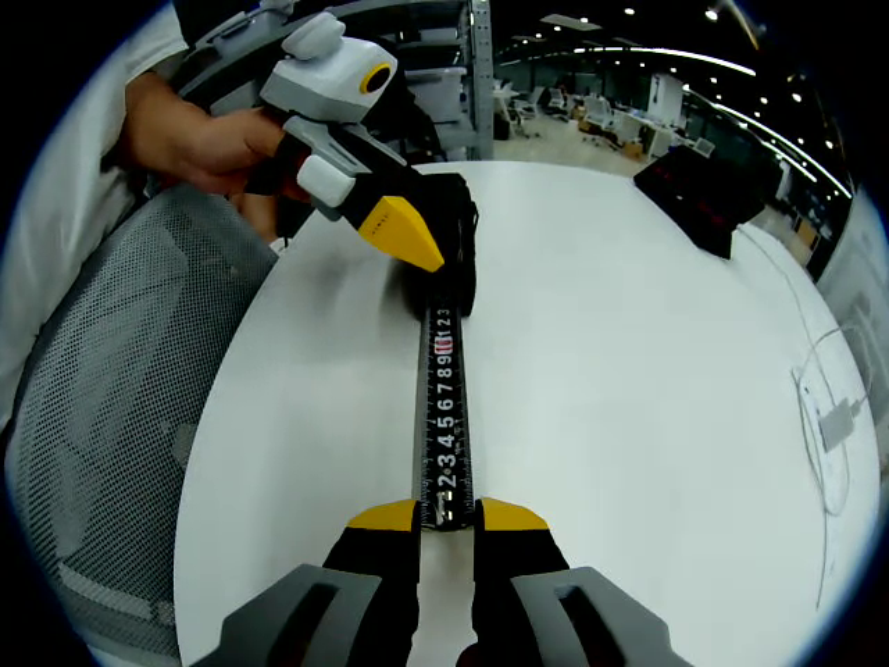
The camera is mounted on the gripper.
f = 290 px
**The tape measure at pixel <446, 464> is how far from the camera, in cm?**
I'd say 11.8 cm.

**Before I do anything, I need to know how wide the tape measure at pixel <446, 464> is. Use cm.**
The tape measure at pixel <446, 464>: about 2.1 cm.

